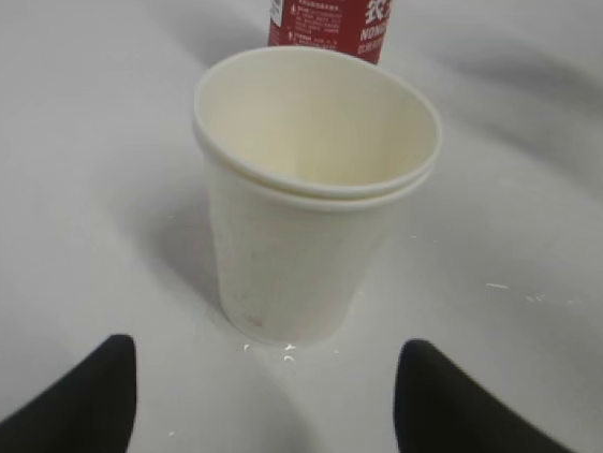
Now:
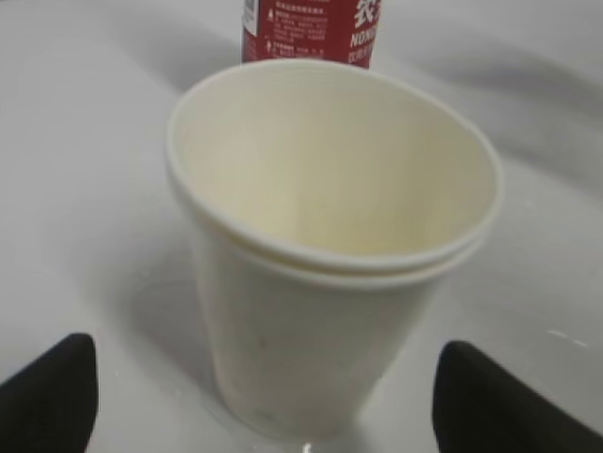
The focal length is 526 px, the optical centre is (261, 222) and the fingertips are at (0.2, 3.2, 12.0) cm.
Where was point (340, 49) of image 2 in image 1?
[351, 42]
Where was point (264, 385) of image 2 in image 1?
[257, 295]
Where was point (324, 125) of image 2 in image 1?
[319, 99]
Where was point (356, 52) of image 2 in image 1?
[366, 44]
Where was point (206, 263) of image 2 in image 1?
[218, 193]
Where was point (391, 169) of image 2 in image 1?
[369, 137]
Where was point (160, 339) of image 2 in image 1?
[177, 267]
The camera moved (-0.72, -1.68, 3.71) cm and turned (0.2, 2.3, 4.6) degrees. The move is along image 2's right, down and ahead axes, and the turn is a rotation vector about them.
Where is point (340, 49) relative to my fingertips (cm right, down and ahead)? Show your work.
Same point in image 1: (351, 42)
Lens distortion: small
Without the rotation = (351, 42) rotated by (-0.2, -2.3, -4.6) degrees = (315, 39)
Parallax in x = 315 - 340 = -25 px
Pixels from centre = 315 - 261 = 54 px
Depth = (focal length * move right - pixels from centre * move ahead) / parallax = (526 * (-0.72) - 54 * 3.71) / (-25) = (-378.72 - 200.34) / (-25) = -579.06 / (-25) = 23.2 cm
Right of the camera = (x - centre x) * depth / focal length = (340 - 261) * 23.2 / 526 = 3.5 cm
Down from the camera = (y - centre y) * depth / focal length = (49 - 222) * 23.2 / 526 = -7.6 cm
Offset = (right, down, depth) - fingertips = (3.5, -7.6, 23.2) - (0.2, 3.2, 12.0) = (3.3, -10.8, 11.2) cm
If I closed now, would that point be between the fingertips? no
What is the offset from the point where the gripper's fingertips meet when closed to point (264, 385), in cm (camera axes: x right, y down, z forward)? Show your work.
Same point in image 1: (257, 295)
Lens distortion: small
Without the rotation = (257, 295) rotated by (-0.2, -2.3, -4.6) degrees = (242, 298)
Parallax in y = 298 - 385 = -87 px
Pixels from centre = 298 - 222 = 76 px
Depth = (focal length * move down - pixels from centre * move ahead) / parallax = (526 * (-1.68) - 76 * 3.71) / (-87) = (-883.68 - 281.96) / (-87) = -1165.64 / (-87) = 13.4 cm
Right of the camera = (x - centre x) * depth / focal length = (264 - 261) * 13.4 / 526 = 0.1 cm
Down from the camera = (y - centre y) * depth / focal length = (385 - 222) * 13.4 / 526 = 4.2 cm
Offset = (right, down, depth) - fingertips = (0.1, 4.2, 13.4) - (0.2, 3.2, 12.0) = (-0.1, 1.0, 1.4) cm
If I closed now, would that point be between the fingertips? maybe
